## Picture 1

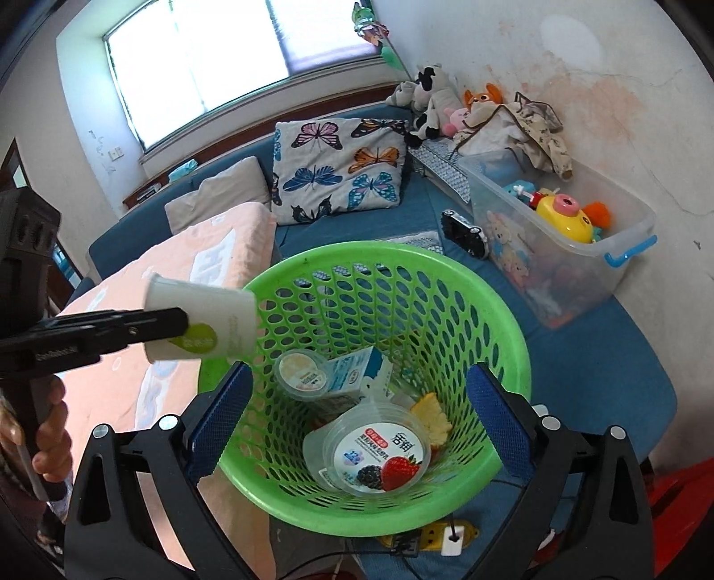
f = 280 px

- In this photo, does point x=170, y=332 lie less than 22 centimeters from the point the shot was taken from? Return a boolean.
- True
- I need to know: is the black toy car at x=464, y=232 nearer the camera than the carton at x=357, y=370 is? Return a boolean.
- False
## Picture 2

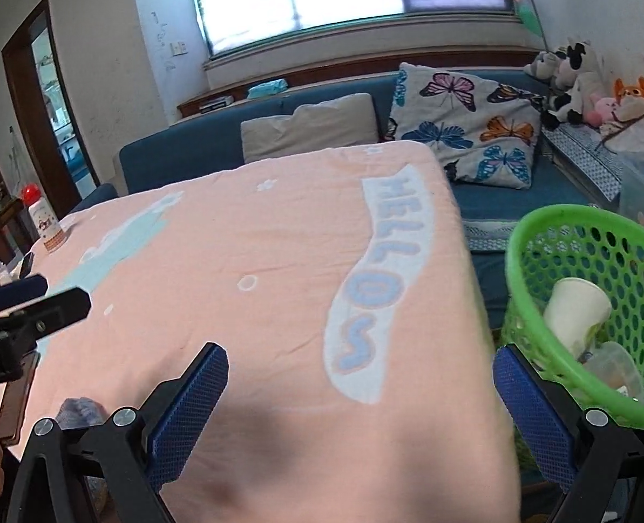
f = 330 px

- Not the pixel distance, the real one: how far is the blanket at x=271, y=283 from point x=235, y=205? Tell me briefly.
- Close to 24.8 centimeters.
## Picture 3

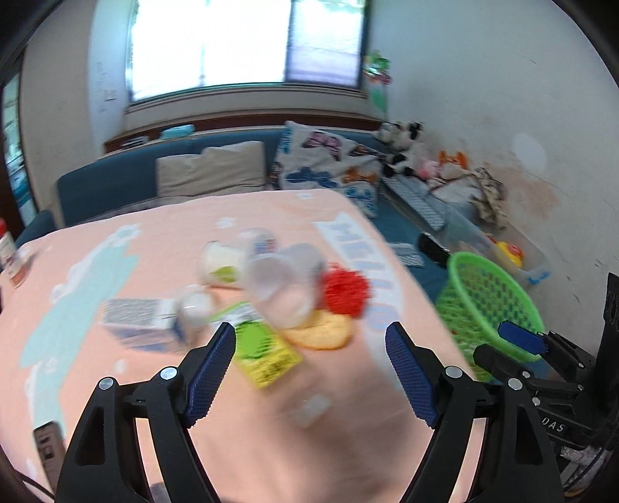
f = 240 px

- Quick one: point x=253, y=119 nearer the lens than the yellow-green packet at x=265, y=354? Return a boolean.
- False
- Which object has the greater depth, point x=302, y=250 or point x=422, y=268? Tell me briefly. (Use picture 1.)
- Point x=302, y=250, I'd say.
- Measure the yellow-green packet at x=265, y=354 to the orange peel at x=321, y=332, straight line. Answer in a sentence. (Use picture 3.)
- It comes to 8.4 centimeters.
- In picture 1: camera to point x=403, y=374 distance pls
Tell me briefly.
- Approximately 37.5 centimeters.
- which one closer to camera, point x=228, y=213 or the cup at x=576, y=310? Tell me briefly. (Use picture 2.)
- Looks like the cup at x=576, y=310.
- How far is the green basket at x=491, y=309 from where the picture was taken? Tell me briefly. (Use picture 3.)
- 43.2 centimeters or so.
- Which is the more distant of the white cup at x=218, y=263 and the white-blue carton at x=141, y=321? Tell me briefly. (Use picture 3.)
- the white cup
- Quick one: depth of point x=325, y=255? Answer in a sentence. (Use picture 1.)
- It's roughly 29.6 centimeters from the lens.
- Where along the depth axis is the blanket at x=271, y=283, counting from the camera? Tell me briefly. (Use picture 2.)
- Estimated at 36.1 centimeters.
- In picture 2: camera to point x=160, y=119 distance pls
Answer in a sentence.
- That's 158.6 centimeters.
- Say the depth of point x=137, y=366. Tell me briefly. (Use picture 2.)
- Somewhere near 30.1 centimeters.
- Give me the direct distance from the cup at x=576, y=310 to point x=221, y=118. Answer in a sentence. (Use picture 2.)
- It's about 152.8 centimeters.
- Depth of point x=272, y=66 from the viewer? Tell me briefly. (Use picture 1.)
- Estimated at 140.5 centimeters.
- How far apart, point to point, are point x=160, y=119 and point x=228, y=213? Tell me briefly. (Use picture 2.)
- Around 147.7 centimeters.
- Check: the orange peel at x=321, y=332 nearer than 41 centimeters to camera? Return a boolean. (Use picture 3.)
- True
